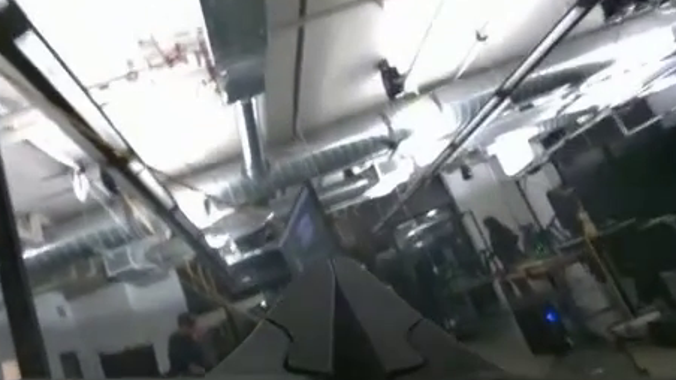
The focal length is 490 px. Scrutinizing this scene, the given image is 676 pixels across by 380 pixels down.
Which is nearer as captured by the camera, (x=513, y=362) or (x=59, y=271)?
(x=59, y=271)

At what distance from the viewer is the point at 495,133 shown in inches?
211.44

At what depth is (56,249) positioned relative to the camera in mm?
4323

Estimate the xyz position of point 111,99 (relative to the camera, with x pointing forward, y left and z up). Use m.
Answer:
(3.048, 1.491, 0.597)

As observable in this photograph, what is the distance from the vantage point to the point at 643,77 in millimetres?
5377

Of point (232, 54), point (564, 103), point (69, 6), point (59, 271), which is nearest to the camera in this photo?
point (69, 6)

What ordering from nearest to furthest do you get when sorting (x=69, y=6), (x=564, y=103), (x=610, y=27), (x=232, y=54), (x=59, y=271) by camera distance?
(x=69, y=6) → (x=232, y=54) → (x=59, y=271) → (x=610, y=27) → (x=564, y=103)

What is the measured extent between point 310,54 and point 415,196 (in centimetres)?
235.3

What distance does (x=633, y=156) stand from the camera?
5257mm

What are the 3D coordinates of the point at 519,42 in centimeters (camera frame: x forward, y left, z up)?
(458.5, -162.3, 133.0)

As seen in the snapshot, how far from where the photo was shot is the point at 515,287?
5.152 meters

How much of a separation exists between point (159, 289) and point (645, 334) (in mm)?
4298

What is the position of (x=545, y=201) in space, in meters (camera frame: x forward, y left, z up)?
(5.306, -2.137, -0.119)

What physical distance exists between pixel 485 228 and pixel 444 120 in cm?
126.2

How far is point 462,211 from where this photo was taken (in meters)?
5.350

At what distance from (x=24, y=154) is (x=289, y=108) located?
209.4cm

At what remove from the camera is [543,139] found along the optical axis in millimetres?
5458

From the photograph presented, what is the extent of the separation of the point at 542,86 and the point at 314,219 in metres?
4.417

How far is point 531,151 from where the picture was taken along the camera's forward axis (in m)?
5.438

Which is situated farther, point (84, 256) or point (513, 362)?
point (513, 362)

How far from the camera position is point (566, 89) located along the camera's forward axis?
207.87 inches

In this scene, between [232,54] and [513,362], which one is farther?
[513,362]

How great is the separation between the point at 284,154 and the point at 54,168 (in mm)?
2066
